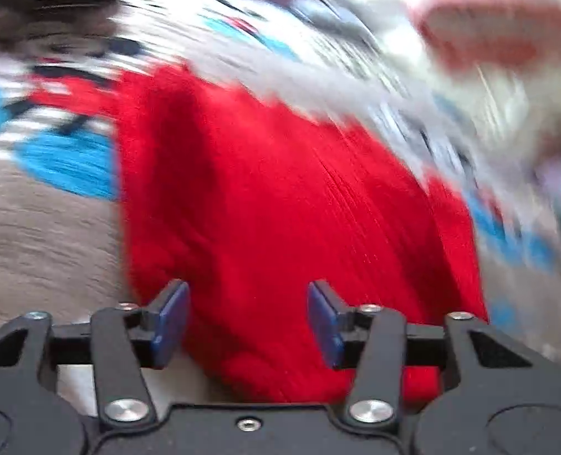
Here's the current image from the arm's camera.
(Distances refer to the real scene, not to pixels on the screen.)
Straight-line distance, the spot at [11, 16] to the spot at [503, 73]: 1.03 metres.
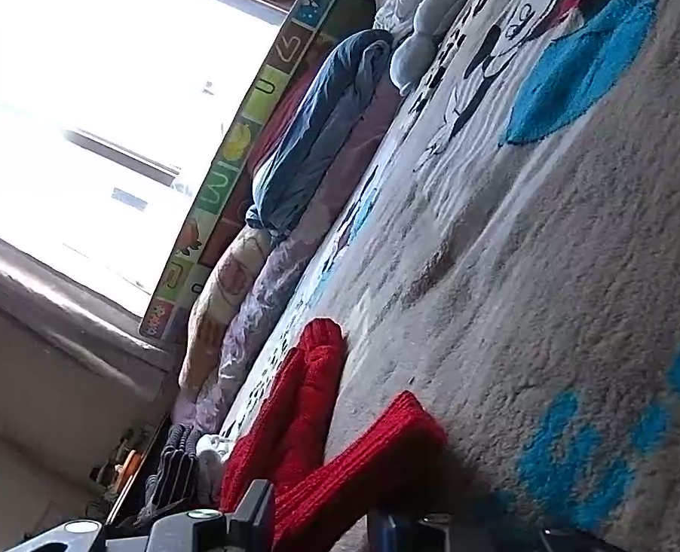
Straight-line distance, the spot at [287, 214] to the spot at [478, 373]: 1.21 metres.
